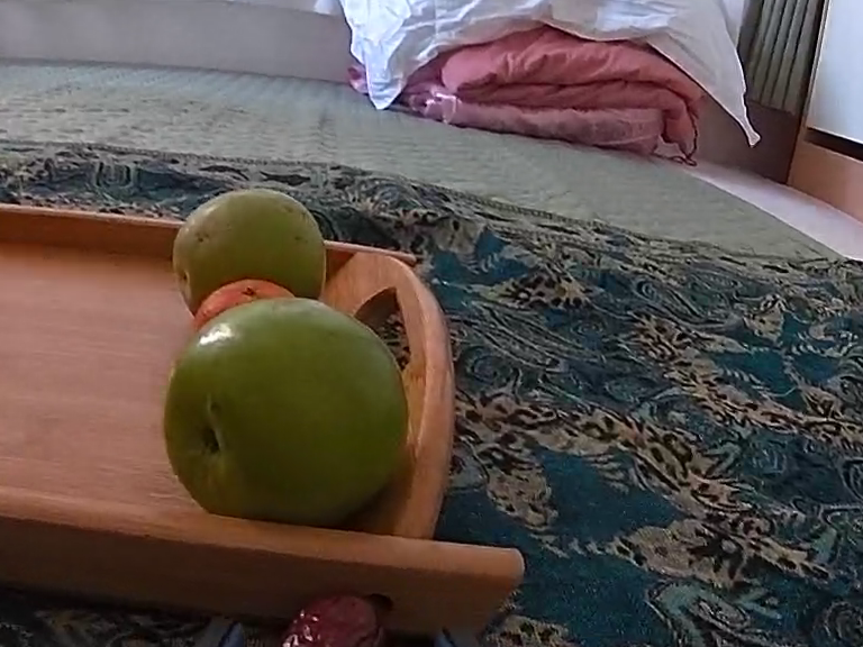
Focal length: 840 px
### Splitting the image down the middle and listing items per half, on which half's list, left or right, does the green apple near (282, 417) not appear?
right

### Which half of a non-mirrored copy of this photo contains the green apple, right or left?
left

